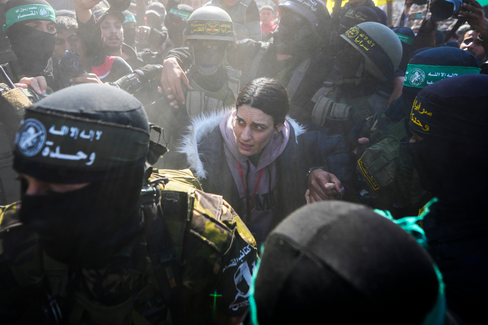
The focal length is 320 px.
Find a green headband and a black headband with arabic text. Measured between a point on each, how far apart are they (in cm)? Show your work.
Green headband: pixel (433, 74), depth ≈ 87.3 cm
Black headband with arabic text: pixel (78, 142), depth ≈ 49.1 cm
Difference across the image ≈ 79.9 cm
Depth difference = 87.3 − 49.1 = 38.2 cm
Straight-line distance = √(difference across the image² + depth difference²) = √(79.9² + 38.2²) = 88.6 cm
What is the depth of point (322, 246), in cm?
39.4
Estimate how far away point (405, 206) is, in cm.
89.3
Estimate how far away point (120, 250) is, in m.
0.566
